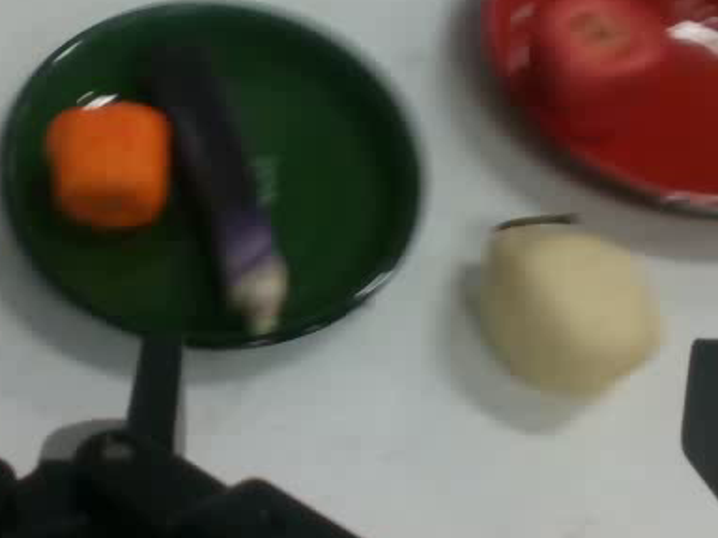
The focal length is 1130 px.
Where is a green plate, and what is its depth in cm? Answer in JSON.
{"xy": [344, 167], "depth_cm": 60.9}
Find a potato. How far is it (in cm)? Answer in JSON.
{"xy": [569, 309], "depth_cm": 51.7}
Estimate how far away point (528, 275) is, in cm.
52.4
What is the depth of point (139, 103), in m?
0.631
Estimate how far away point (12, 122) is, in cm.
58.8
